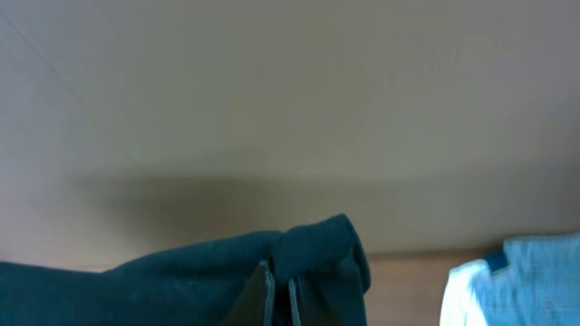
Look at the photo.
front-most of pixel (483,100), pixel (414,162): pixel (483,100)
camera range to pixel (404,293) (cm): 48
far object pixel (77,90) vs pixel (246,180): pixel (246,180)
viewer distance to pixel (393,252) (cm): 51
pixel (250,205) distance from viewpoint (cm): 43
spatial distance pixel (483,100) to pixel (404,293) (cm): 34
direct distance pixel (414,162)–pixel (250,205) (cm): 23
